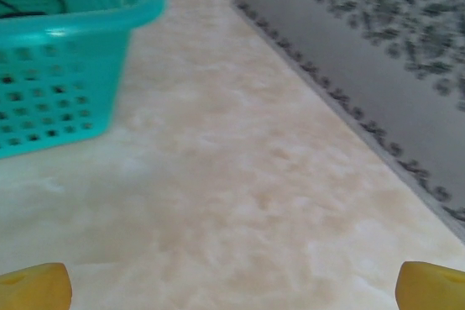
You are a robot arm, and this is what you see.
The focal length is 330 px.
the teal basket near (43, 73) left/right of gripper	left
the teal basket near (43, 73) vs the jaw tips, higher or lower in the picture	higher
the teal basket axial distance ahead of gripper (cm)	10.0
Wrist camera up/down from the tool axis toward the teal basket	up
